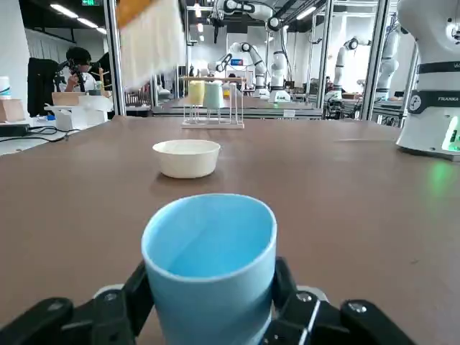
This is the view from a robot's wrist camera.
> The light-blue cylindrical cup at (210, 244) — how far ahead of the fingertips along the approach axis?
~2.1 cm
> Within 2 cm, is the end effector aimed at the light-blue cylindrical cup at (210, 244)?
yes
